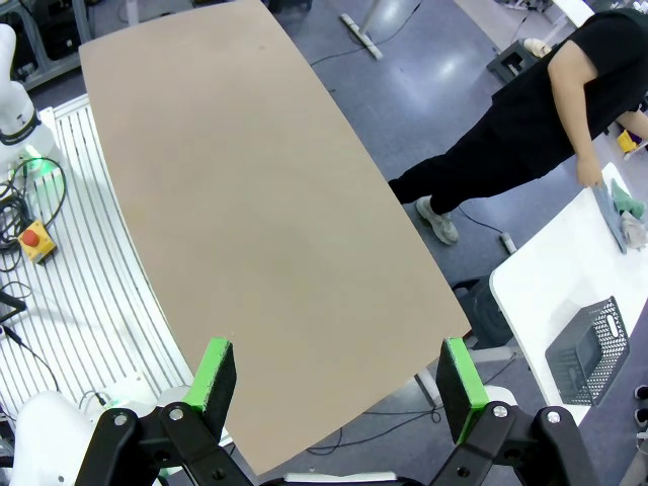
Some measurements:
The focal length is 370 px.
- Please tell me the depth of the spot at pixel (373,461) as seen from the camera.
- It's roughly 155.2 cm from the lens.
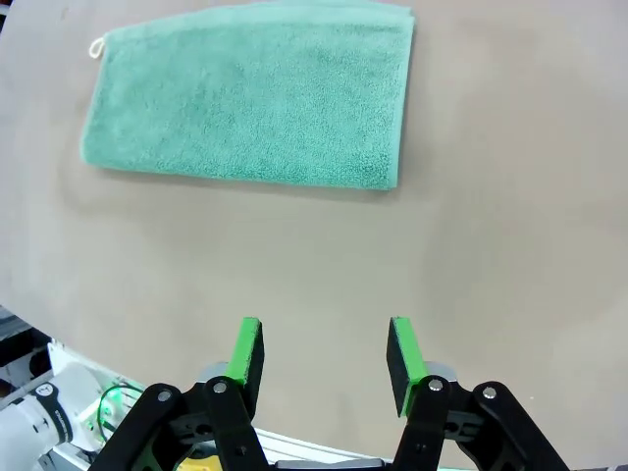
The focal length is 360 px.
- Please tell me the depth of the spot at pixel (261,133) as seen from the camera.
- It's roughly 30.6 cm from the lens.
